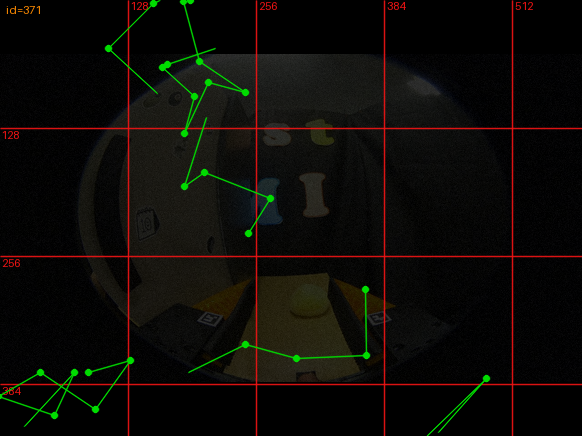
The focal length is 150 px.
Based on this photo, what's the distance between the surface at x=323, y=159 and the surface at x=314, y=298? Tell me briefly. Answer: About 84.0 cm apart.
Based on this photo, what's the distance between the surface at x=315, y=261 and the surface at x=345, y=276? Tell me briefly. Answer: Estimated: 24.2 cm.
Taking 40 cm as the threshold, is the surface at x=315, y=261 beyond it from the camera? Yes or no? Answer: Yes
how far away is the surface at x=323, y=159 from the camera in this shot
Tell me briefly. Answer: Somewhere near 81.8 cm.
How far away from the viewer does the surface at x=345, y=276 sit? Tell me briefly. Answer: That's 85.9 cm.
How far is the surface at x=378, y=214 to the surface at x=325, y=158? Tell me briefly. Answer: It comes to 50.3 cm.
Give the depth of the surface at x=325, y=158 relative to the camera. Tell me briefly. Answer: It's roughly 81.7 cm from the lens.
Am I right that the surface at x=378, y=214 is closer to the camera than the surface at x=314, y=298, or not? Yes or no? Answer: No
